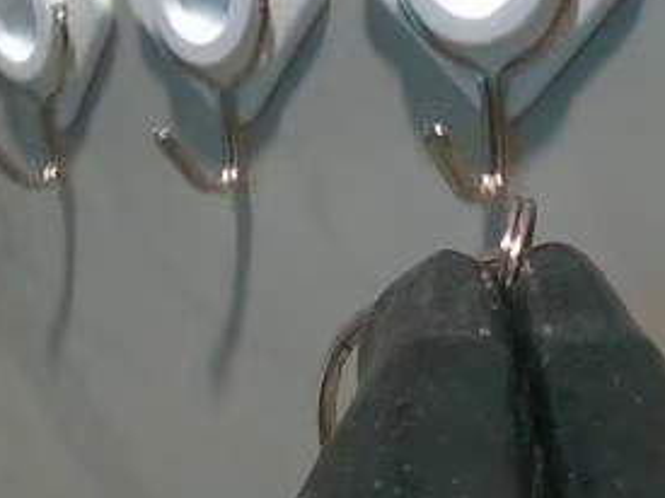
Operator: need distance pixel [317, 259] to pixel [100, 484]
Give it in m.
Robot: approximately 0.114 metres
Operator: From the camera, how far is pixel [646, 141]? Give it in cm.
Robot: approximately 14.6 centimetres
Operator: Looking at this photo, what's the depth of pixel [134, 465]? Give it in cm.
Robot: approximately 25.8 centimetres
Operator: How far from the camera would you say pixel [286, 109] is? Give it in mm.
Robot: approximately 194 millimetres
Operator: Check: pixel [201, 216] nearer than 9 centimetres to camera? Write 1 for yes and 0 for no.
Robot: 0
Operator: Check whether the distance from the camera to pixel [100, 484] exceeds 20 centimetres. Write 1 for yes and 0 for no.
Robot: 1
